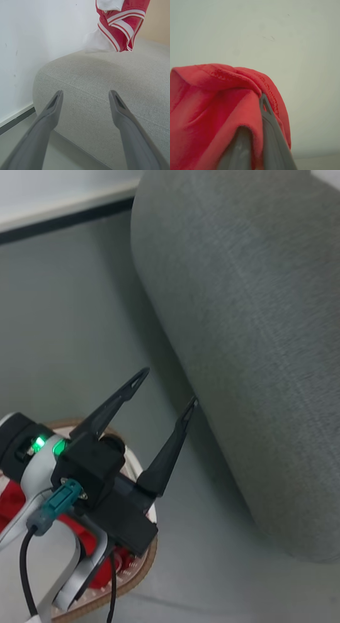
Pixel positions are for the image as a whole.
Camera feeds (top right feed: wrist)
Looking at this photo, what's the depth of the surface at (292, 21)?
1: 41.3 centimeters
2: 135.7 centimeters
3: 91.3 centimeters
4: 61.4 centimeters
1: 41.3 centimeters
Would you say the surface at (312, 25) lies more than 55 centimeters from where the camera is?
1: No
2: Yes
1: No
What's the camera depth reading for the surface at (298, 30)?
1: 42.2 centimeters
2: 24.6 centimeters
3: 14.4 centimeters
1: 42.2 centimeters
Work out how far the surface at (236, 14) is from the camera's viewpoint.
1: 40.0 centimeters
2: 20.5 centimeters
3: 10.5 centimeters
1: 40.0 centimeters
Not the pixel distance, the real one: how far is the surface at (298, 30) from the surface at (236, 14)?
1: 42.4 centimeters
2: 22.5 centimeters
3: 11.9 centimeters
2: 22.5 centimeters
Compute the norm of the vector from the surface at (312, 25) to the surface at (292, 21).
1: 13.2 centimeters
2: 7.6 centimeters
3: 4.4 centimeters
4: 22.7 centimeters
2: 7.6 centimeters
